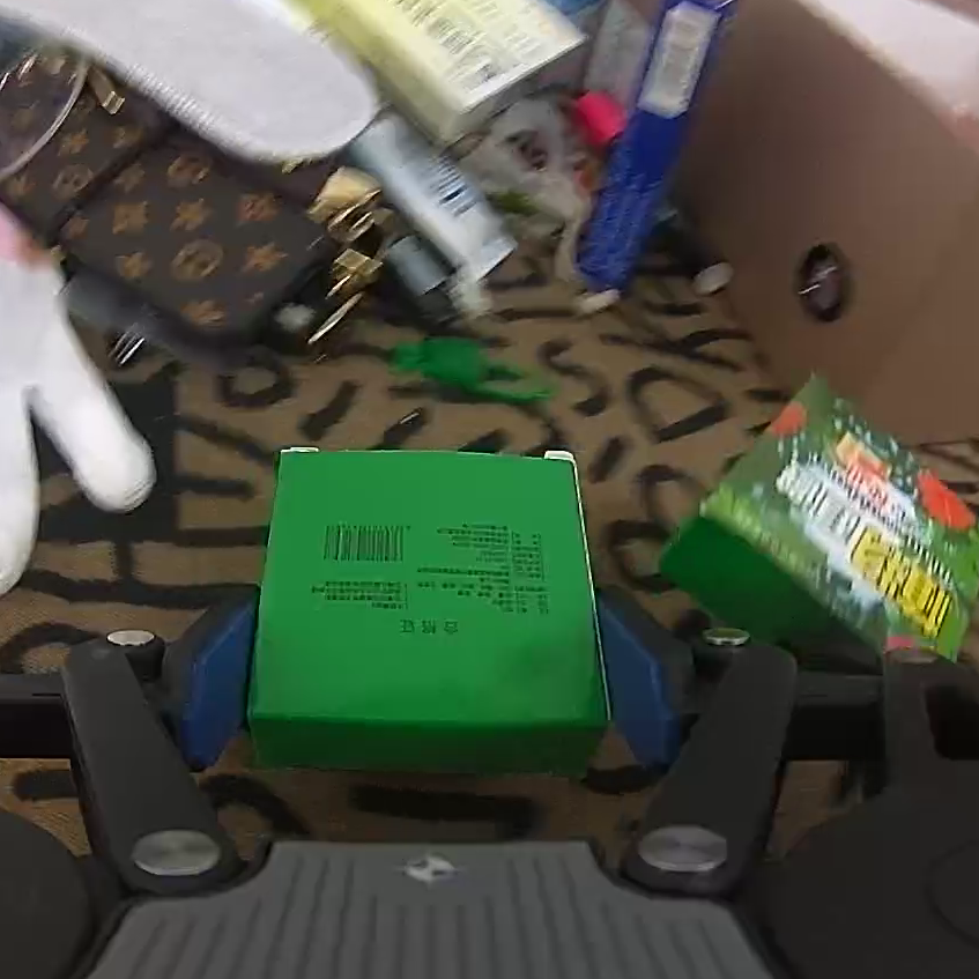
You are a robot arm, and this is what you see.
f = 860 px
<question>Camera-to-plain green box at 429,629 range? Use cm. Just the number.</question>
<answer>13.3</answer>
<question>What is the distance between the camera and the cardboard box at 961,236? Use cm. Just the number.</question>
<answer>20.3</answer>
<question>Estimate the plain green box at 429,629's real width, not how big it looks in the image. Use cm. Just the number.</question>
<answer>5.6</answer>
